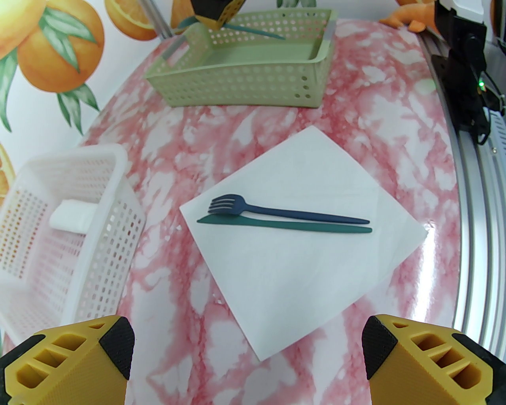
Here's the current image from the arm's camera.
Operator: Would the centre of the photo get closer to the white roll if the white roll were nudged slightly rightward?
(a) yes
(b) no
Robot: (a) yes
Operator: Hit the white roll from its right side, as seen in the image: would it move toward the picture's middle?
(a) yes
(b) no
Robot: (b) no
